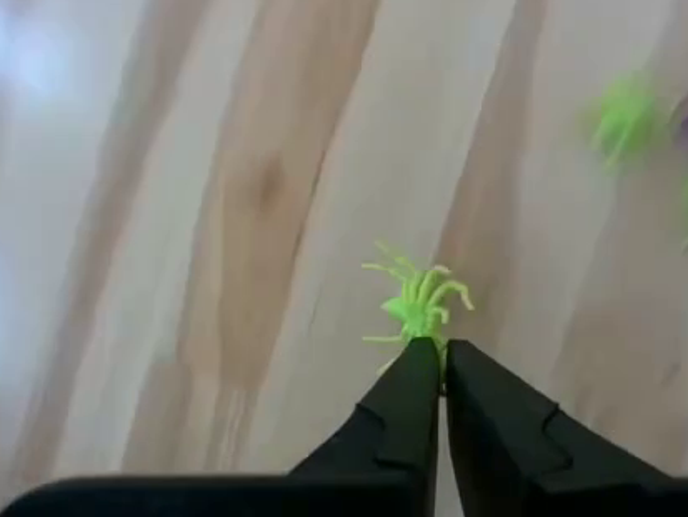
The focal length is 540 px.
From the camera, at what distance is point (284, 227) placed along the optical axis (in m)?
0.188

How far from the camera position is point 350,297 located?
7.13 inches

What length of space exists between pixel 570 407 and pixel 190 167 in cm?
15.2

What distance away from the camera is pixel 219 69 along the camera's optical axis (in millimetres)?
197

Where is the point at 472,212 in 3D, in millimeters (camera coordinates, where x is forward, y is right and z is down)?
(171, 41, -15)

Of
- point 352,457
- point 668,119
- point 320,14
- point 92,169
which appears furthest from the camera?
point 92,169

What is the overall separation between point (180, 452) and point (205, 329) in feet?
0.149

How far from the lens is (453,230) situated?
172 mm

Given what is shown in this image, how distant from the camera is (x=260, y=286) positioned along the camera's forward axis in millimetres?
190

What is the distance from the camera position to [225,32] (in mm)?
197

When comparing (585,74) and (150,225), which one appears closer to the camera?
(585,74)

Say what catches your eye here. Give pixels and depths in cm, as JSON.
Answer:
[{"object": "lime-green spider", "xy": [418, 299], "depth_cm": 17.3}]

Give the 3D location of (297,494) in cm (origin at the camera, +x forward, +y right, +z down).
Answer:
(3.5, -0.3, 1.5)

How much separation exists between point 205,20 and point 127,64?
0.034 meters

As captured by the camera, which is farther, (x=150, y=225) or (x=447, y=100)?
(x=150, y=225)

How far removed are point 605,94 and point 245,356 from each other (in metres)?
0.146

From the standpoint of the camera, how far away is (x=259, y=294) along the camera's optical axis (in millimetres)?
190

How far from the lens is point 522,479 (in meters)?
0.059
